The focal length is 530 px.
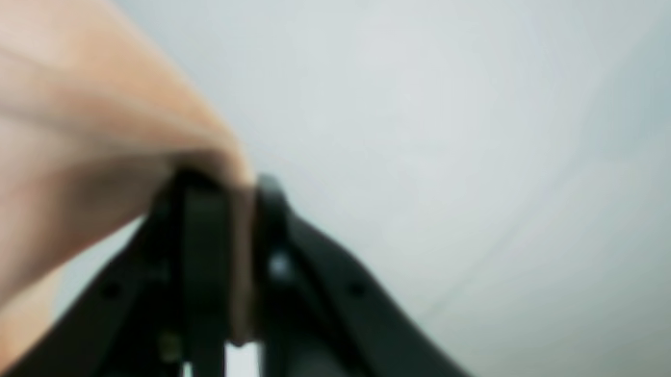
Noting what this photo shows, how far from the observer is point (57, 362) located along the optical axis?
0.203ft

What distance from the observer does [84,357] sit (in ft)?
0.208

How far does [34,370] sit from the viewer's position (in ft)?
0.197

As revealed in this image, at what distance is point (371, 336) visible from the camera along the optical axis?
0.241 feet
